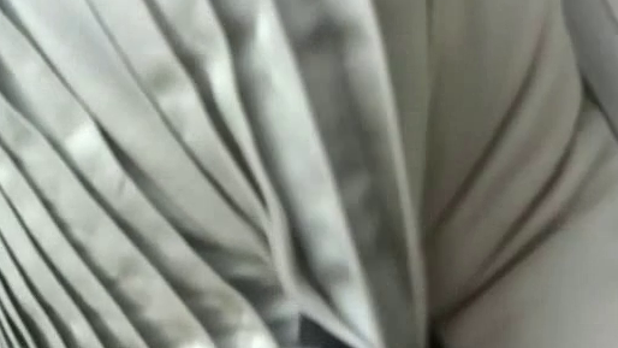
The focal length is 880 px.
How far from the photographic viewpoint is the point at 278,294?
15.7 centimetres

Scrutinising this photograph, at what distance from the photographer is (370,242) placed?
14.5 centimetres

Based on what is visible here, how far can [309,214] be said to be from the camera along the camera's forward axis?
14.7 cm

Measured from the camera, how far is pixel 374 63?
14.5 cm

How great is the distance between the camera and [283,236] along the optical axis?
0.15 metres
